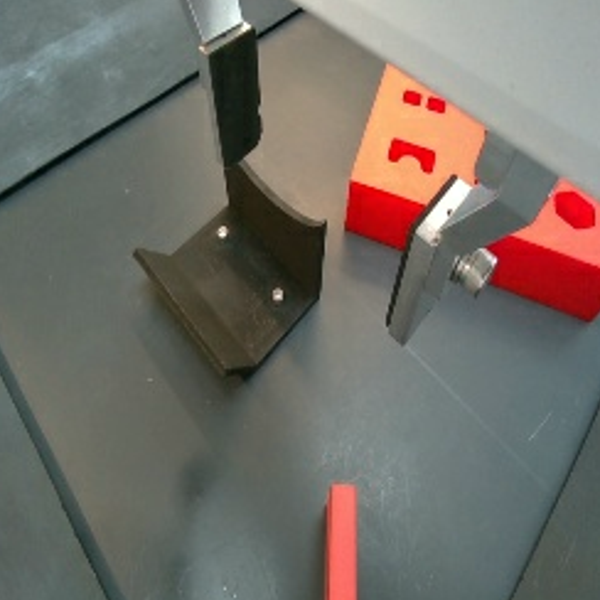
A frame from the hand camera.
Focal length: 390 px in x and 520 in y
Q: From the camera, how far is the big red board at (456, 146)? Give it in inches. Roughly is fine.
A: 14 in or so.
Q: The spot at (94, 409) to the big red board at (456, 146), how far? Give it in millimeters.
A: Close to 359 mm.
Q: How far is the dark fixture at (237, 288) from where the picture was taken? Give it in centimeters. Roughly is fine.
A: Close to 34 cm.
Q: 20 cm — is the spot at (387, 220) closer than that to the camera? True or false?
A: False
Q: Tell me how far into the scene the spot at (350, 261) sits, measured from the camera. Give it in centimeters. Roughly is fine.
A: Its depth is about 36 cm.
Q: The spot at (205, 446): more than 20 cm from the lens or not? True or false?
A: True
